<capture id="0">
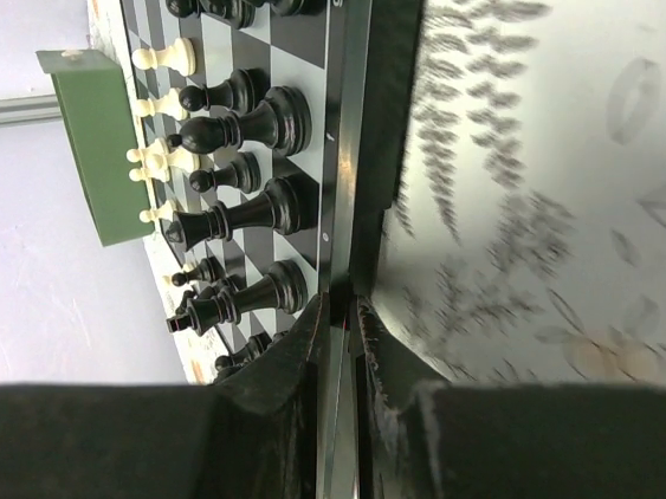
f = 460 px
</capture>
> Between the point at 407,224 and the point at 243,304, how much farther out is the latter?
Around 43 millimeters
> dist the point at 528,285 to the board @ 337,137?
Around 59 millimeters
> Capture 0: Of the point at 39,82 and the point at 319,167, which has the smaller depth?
The point at 319,167
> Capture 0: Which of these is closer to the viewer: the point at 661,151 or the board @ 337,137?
The point at 661,151
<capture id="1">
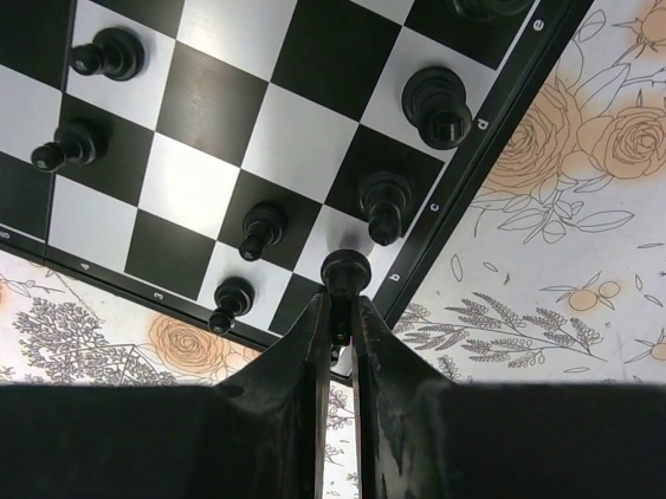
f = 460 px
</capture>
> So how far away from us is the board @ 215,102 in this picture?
Around 154 millimeters
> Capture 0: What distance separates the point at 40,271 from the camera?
Around 694 millimeters
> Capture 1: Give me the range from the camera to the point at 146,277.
Around 191 millimeters
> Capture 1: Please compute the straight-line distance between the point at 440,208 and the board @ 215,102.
Around 84 millimeters
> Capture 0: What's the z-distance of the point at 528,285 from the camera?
Around 100 millimeters
